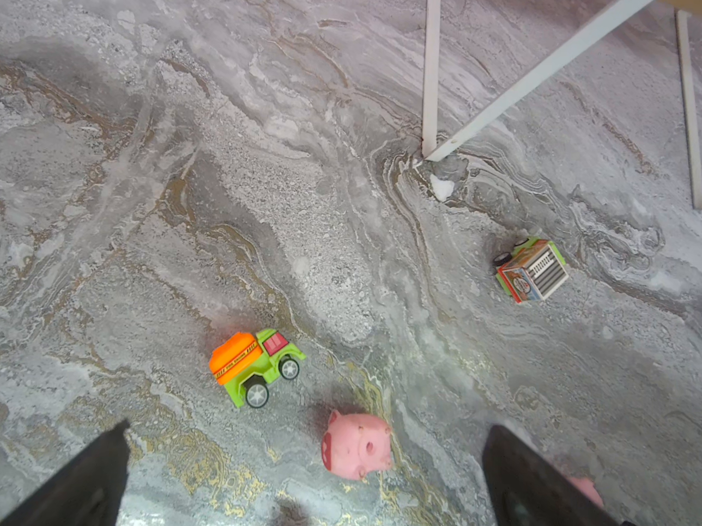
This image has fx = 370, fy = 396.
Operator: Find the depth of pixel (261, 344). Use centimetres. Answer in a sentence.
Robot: The distance between the lens and pixel (261, 344) is 21.0 centimetres.
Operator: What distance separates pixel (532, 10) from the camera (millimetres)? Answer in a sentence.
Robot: Pixel (532, 10) has a depth from the camera of 349 millimetres.
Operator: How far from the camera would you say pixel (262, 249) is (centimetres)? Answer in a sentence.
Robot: The camera is separated from pixel (262, 249) by 24.0 centimetres.
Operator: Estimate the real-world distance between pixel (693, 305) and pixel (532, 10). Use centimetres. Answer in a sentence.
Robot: Measured point to point, pixel (693, 305) and pixel (532, 10) are 28.6 centimetres apart.
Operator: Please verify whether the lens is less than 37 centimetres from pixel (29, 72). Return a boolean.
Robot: true
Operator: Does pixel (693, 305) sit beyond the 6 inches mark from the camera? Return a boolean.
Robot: true
